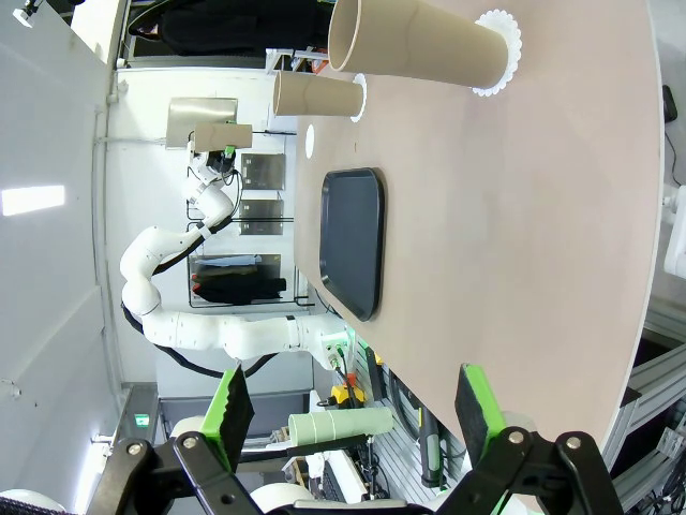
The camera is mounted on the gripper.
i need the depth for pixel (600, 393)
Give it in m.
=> about 0.24 m
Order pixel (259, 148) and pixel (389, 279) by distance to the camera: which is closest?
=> pixel (389, 279)
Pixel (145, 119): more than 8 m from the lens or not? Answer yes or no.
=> no
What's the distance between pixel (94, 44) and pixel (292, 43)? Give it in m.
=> about 2.64 m
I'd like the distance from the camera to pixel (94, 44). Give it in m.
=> about 3.05 m
